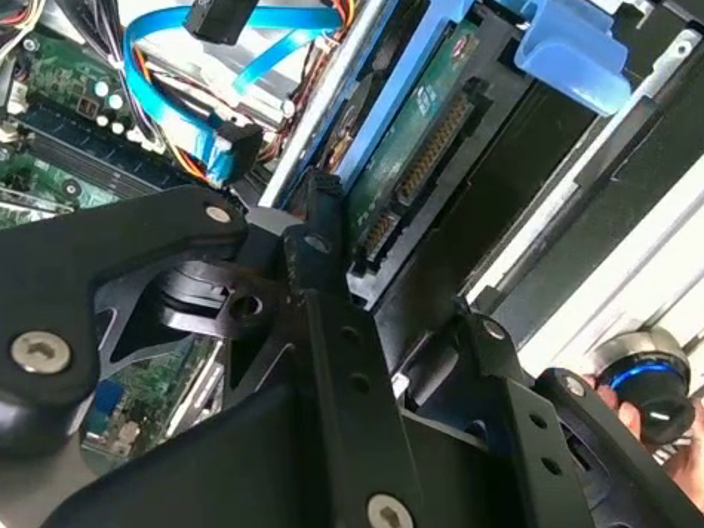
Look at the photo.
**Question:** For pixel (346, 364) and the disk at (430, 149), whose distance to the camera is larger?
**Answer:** The disk at (430, 149) is the more distant one.

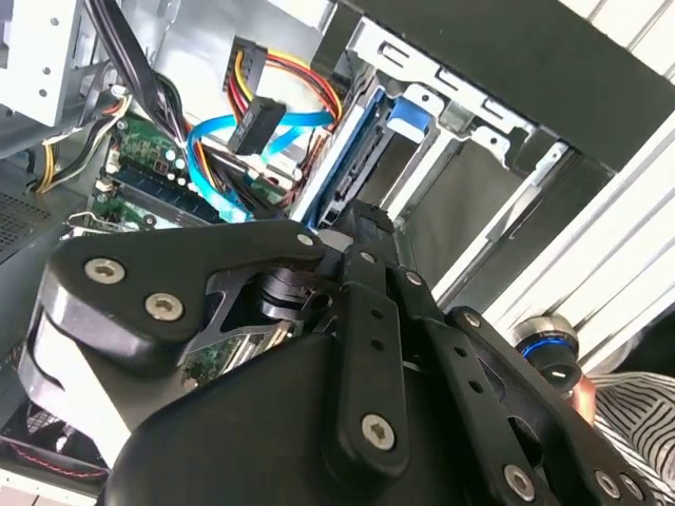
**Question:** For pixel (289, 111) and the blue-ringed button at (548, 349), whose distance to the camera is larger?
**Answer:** The blue-ringed button at (548, 349) is the more distant one.

